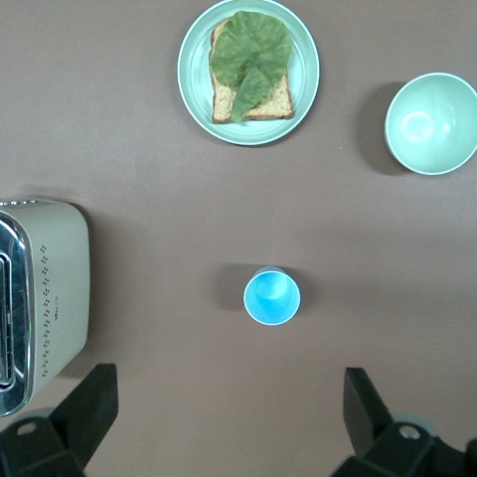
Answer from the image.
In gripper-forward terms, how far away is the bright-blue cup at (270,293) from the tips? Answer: 42.7 centimetres
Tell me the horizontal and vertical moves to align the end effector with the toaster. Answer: Left 26.0 centimetres and up 0.5 centimetres
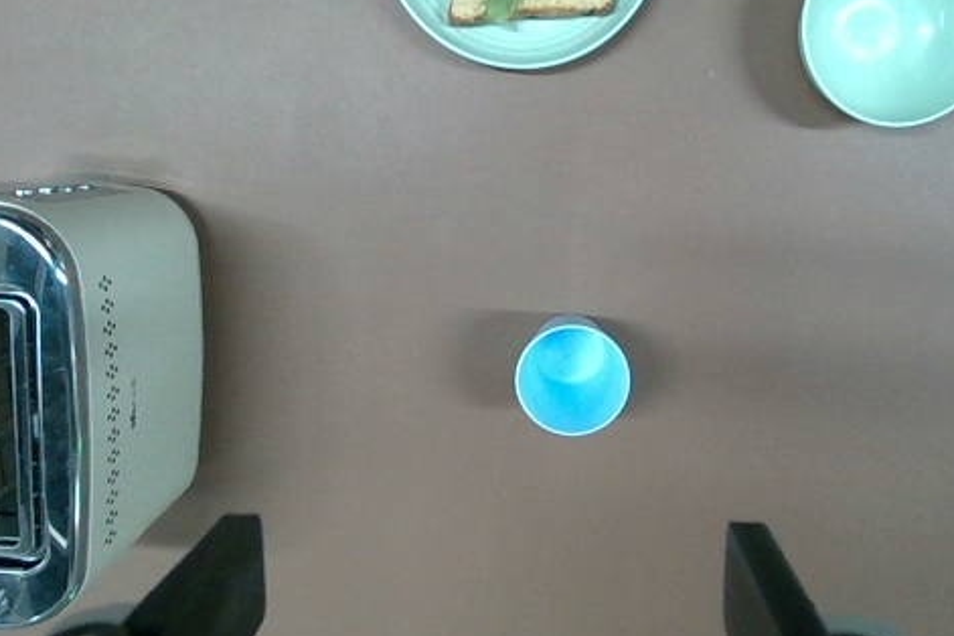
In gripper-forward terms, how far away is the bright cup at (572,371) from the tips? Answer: 42.7 centimetres
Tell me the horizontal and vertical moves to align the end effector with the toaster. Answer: Left 26.1 centimetres and up 2.2 centimetres
